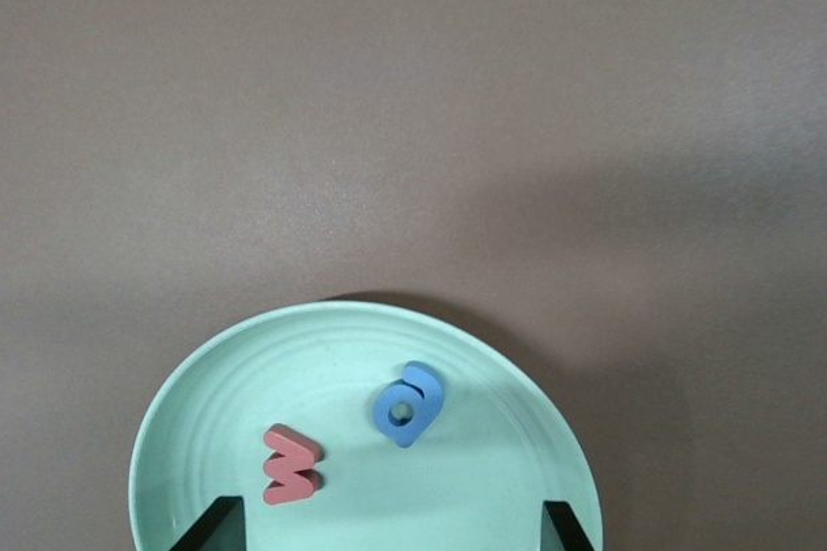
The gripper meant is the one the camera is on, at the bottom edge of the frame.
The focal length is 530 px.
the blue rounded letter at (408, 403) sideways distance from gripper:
0.1 inches to the right.
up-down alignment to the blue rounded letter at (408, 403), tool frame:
1.1 inches up.
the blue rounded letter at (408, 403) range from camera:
8.6 inches.
